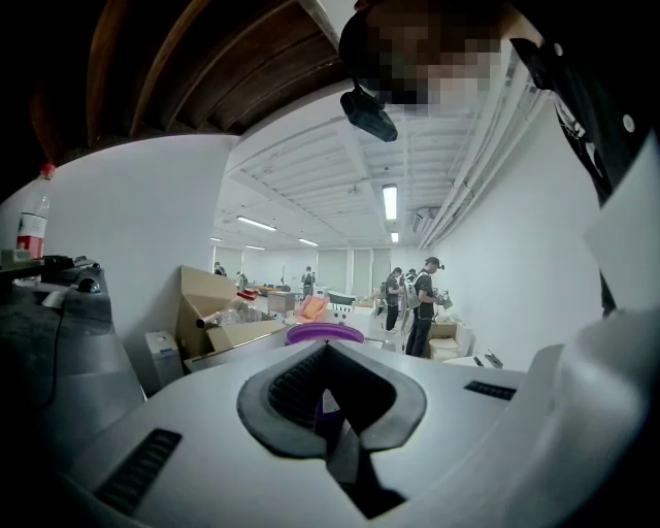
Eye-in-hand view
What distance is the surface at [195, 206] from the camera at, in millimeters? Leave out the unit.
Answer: 1031
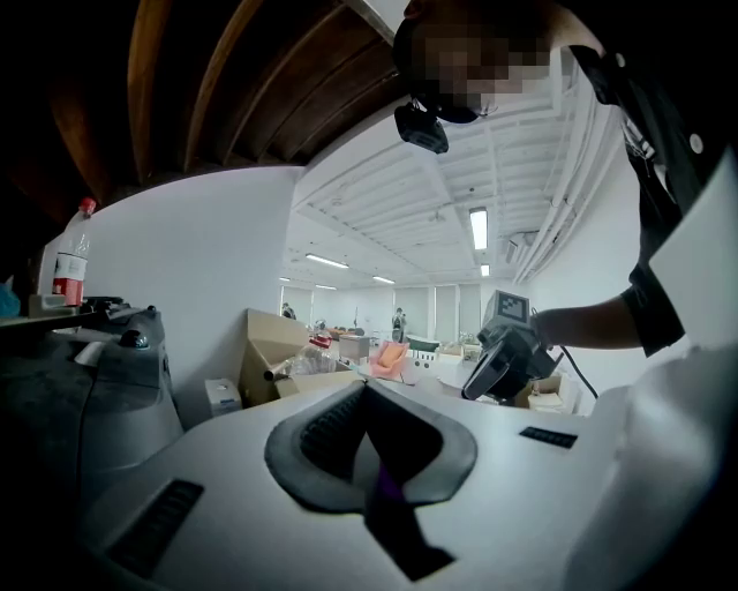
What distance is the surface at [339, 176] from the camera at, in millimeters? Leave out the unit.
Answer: 1378
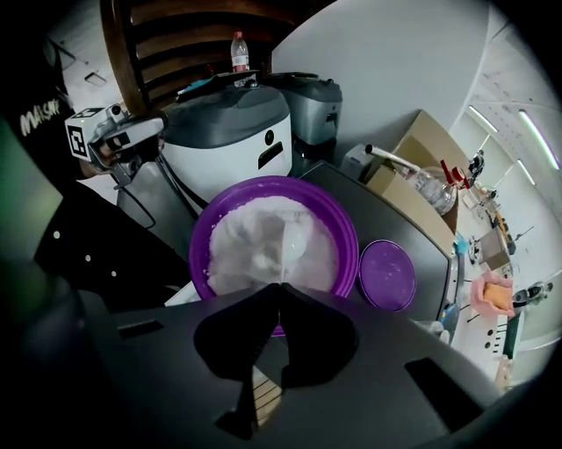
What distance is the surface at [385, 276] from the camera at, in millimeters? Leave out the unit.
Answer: 237
